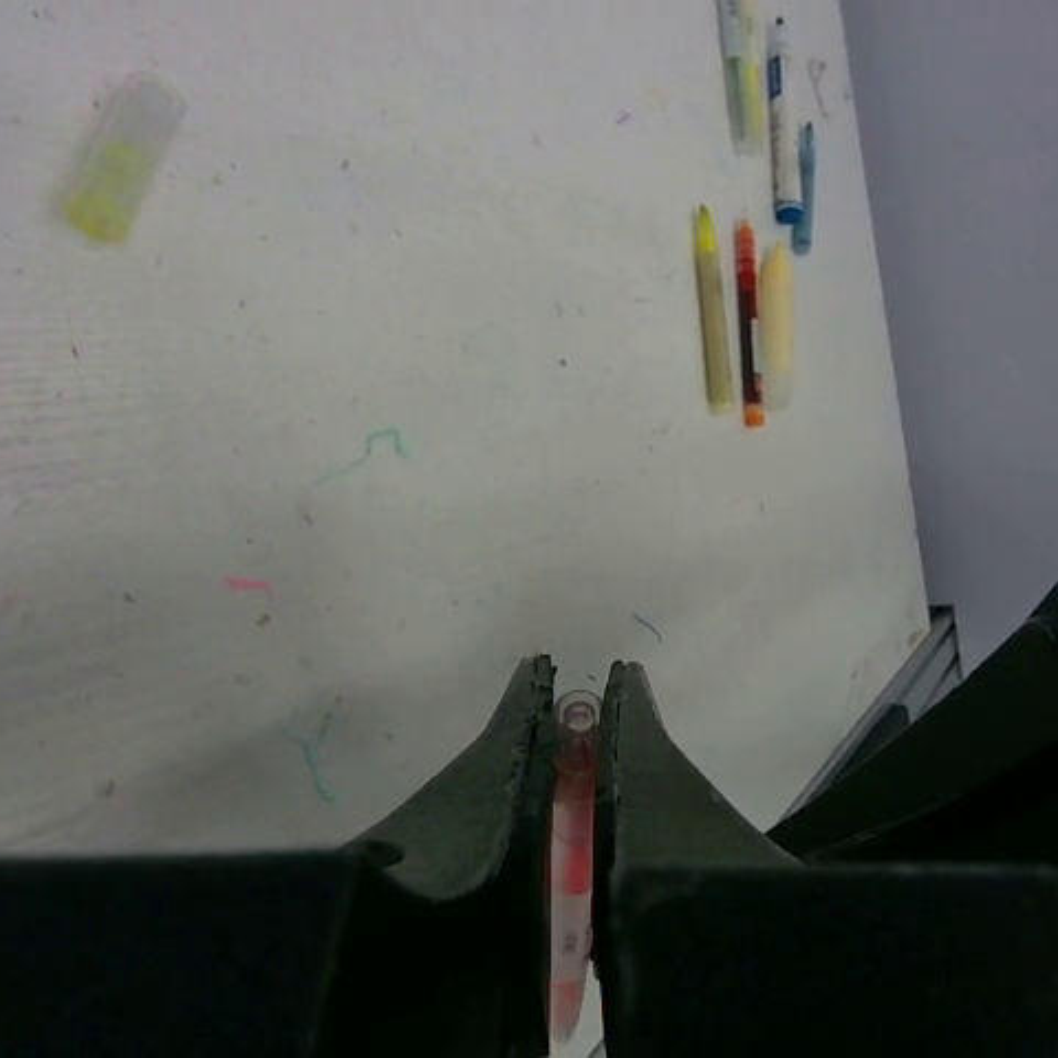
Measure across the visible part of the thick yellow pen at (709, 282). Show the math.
Actual size ≈ 10.4 cm
Edges: (702, 208), (722, 412)
Size in pixels = √((722 - 702)² + (412 - 208)²) = 205 px
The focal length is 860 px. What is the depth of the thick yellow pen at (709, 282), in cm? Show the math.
Distance from the camera = focal length × actual size / size in pixels = 860 × 10.4 / 205 = 43.6 cm
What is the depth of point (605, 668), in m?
0.338
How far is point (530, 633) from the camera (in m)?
0.302
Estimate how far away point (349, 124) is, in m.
0.252
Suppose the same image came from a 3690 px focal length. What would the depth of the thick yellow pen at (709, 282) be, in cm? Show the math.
Distance from the camera = focal length × actual size / size in pixels = 3690 × 10.4 / 205 = 187.2 cm
